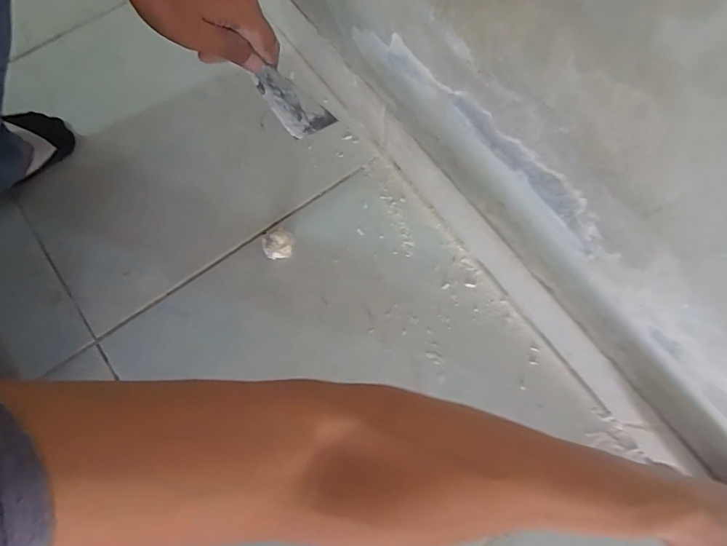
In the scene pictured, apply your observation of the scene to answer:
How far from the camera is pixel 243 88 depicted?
0.601 metres

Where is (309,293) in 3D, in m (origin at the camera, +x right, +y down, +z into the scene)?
(-0.061, 0.023, 0.521)

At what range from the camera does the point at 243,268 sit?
1.727 ft

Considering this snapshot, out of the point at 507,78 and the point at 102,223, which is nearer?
the point at 507,78

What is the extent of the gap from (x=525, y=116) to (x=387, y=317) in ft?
0.868

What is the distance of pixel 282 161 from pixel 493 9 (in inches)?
13.34

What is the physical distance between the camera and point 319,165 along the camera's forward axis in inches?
22.39

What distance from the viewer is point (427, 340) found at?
0.506 meters

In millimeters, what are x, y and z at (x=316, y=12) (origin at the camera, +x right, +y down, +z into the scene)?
(-50, -279, 494)

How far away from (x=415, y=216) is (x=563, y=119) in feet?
0.881

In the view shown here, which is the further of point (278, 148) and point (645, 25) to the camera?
point (278, 148)

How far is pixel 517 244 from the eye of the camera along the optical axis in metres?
0.431

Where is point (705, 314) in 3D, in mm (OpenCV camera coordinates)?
(211, 25, 285)

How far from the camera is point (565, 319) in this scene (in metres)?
0.496

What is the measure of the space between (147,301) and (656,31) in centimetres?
49.5

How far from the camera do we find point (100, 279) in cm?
51.7

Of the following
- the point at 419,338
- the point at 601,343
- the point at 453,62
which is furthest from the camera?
the point at 419,338

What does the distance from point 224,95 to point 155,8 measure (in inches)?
11.88

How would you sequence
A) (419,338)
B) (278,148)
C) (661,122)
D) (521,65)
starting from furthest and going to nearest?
(278,148), (419,338), (521,65), (661,122)

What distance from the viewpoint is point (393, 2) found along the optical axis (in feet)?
1.201

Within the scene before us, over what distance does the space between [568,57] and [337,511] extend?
0.274 m

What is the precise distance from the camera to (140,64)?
607mm
